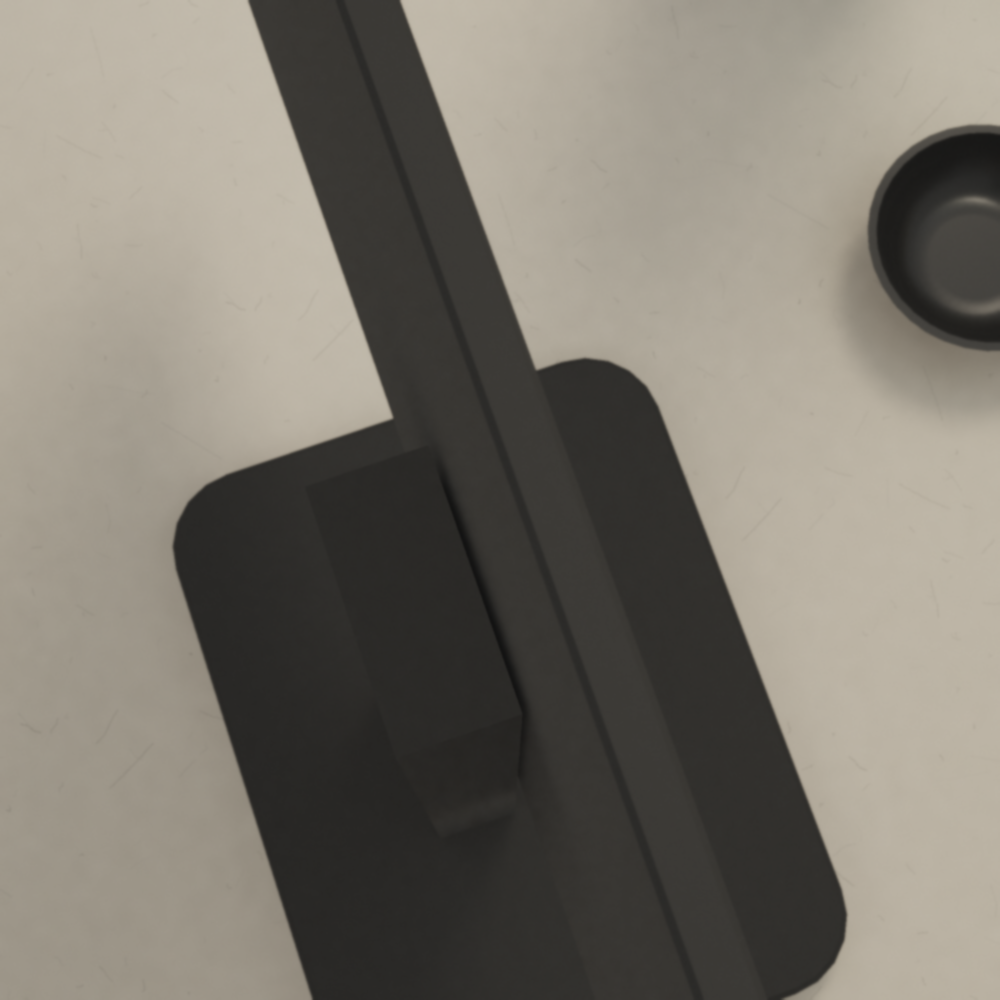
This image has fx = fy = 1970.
Looking through the camera, point 979,327 is about 67.1 cm away.
Measured from the camera, point 631,399 is 66.3 cm away.
From where the picture was taken, point 354,999 is about 62.0 cm away.
Along the camera's viewing axis, point 914,257 is 68.0 cm out.
Point 659,680 sits 64.2 cm from the camera.
The photo places point 354,394 at a depth of 67.4 cm.
Point 612,541 is at a depth of 65.2 cm.
